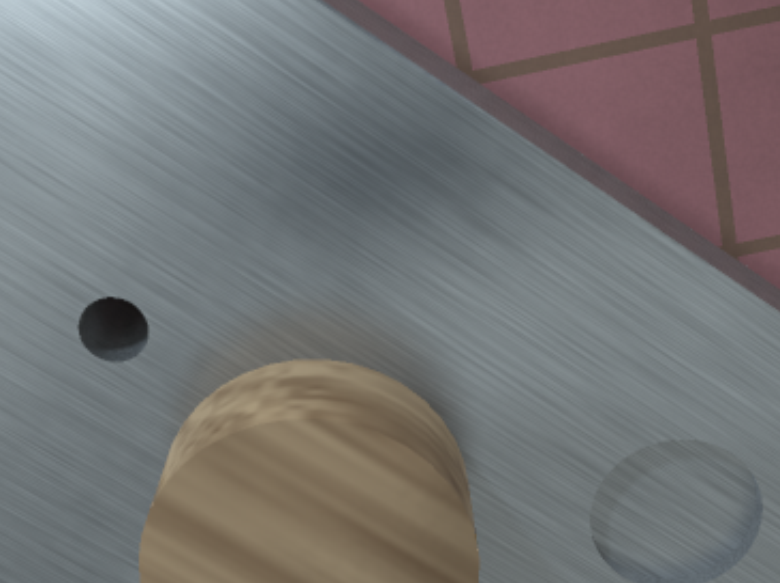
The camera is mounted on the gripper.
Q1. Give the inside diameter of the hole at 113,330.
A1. ~1.1 cm

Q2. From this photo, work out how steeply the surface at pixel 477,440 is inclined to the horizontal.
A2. ~0°

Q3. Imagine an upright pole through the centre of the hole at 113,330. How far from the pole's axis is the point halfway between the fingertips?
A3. ~4.2 cm

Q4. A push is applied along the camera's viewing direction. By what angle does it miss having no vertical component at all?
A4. ~69°

